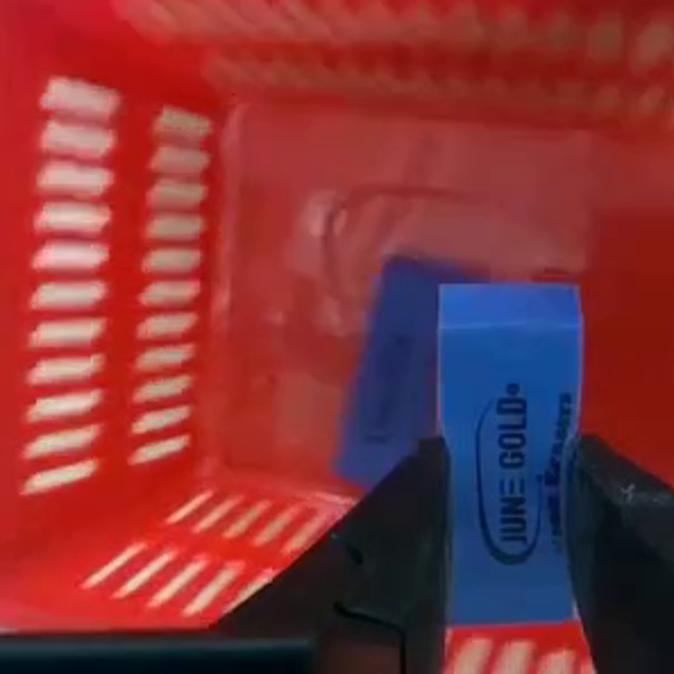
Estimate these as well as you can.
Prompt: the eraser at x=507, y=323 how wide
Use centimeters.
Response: Approximately 1.7 cm.

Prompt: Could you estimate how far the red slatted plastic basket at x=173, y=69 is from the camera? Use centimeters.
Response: Approximately 14.6 cm.

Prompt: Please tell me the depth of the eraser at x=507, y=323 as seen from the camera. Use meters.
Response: 0.103 m from the camera.

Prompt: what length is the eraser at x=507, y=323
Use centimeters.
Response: It measures roughly 4.9 cm.

